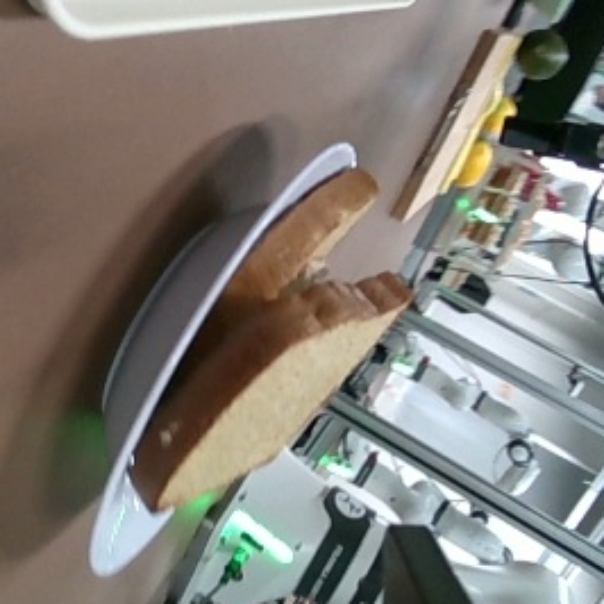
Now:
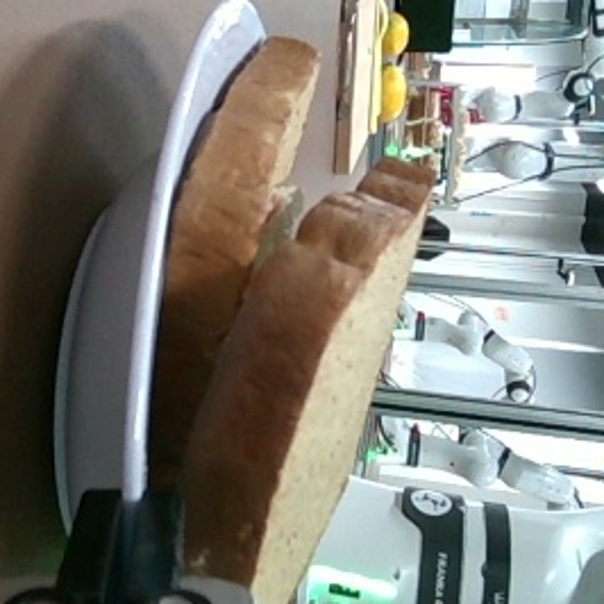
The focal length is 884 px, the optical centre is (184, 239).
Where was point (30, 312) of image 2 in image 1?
[156, 266]
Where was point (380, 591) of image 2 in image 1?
[279, 553]
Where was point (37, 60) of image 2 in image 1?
[218, 137]
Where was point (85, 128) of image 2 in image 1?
[225, 173]
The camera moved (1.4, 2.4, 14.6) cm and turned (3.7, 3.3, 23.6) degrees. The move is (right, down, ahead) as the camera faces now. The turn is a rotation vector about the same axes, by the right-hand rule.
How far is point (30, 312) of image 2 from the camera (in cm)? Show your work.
Match in image 1: (156, 266)
Lens distortion: small
Without the rotation = (156, 266) rotated by (-3.7, -3.3, -23.6) degrees = (131, 341)
Disparity in x = 131 − 30 = 101 px
Pixels from centre = 131 − 184 = -53 px
Depth = (focal length × move right − pixels from centre × move ahead) / disparity = (884 × 1.4 − (-53) × 14.6) / 101 = (1237.6 − (-773.8)) / 101 = 2011.4 / 101 = 19.9 cm
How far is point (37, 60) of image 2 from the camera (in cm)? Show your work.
Match in image 1: (218, 137)
Lens distortion: small
Without the rotation = (218, 137) rotated by (-3.7, -3.3, -23.6) degrees = (137, 198)
Disparity in y = 198 − 60 = 138 px
Pixels from centre = 198 − 239 = -41 px
Depth = (focal length × move down − pixels from centre × move ahead) / disparity = (884 × 2.4 − (-41) × 14.6) / 138 = (2121.6 − (-598.6)) / 138 = 2720.2 / 138 = 19.7 cm
